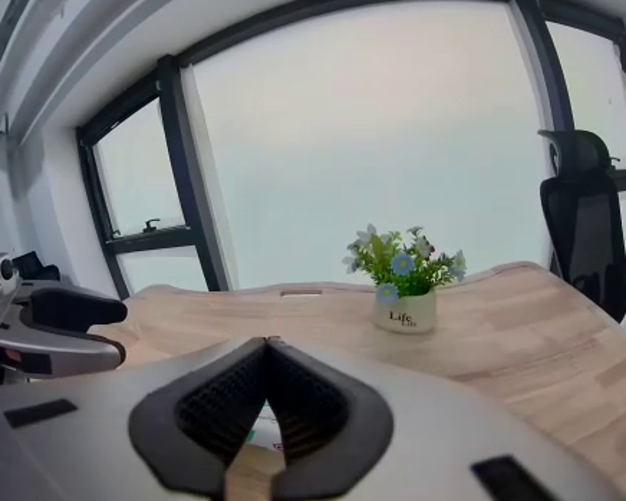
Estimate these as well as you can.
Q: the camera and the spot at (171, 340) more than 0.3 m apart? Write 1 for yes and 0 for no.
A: 1
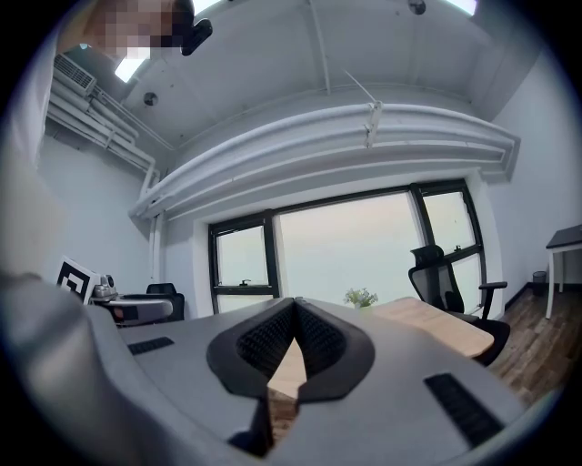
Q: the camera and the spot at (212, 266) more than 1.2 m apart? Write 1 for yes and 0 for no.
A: 1
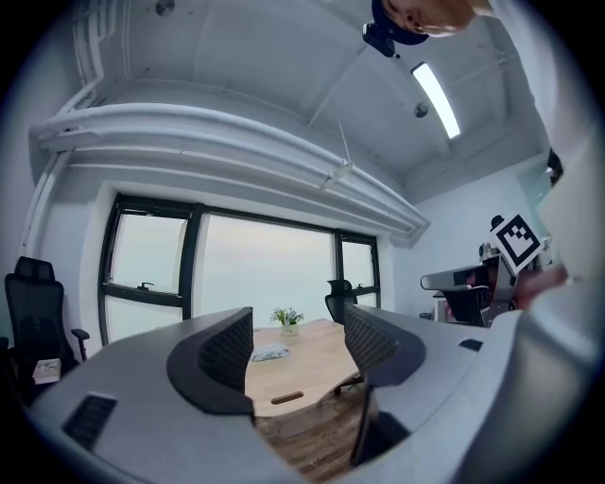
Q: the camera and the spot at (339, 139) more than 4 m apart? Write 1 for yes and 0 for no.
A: 0
